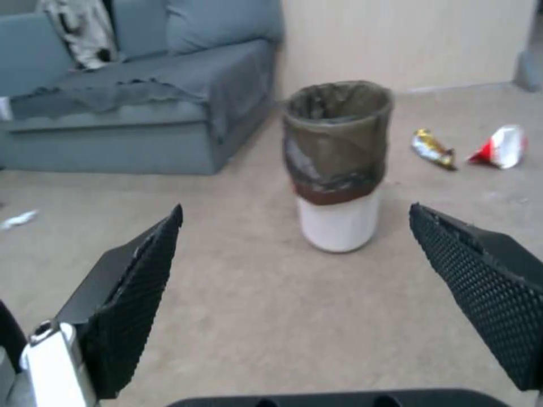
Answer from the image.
larger camera distance the brown bag at column 337, row 141 or the spot at column 214, row 55 - The spot at column 214, row 55.
the bin at column 339, row 163 distance to camera - 58.5 cm.
nearest pick (the spot at column 48, row 104, the spot at column 63, row 216) - The spot at column 63, row 216.
excess range of the spot at column 85, row 148 relative to the spot at column 477, row 356 - 87.7 cm.
3D distance between the spot at column 214, row 55 and the brown bag at column 337, row 141 - 97.7 cm.
farther one between the spot at column 389, row 153 and the spot at column 352, row 292 - The spot at column 389, row 153.
the spot at column 85, row 148–the bin at column 339, row 163 distance - 127.1 cm.
